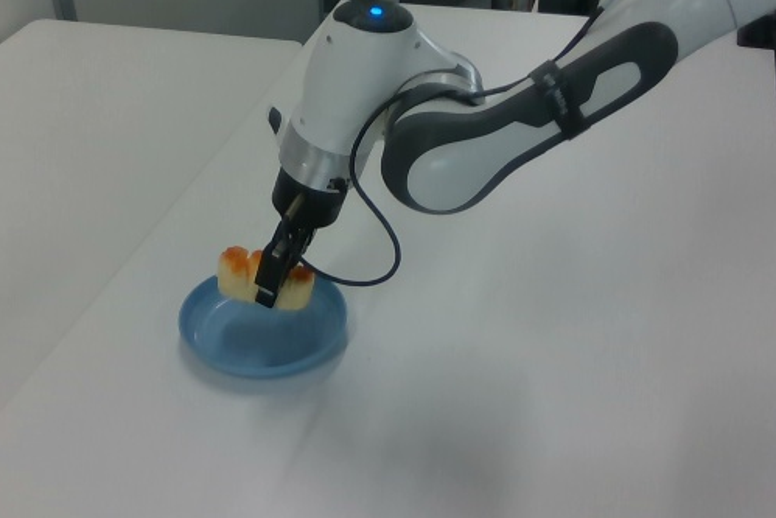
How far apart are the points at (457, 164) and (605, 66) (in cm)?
14.0
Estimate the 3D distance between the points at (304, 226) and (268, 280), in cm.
7.6
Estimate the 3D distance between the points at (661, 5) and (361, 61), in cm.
24.8
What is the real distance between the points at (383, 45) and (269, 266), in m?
0.263
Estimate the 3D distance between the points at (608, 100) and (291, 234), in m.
0.342
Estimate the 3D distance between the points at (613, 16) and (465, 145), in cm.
15.6
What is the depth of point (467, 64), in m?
0.890
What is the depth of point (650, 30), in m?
0.755
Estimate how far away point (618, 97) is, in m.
0.780
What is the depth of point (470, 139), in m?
0.794
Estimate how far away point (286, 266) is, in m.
1.011
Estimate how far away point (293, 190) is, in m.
0.948
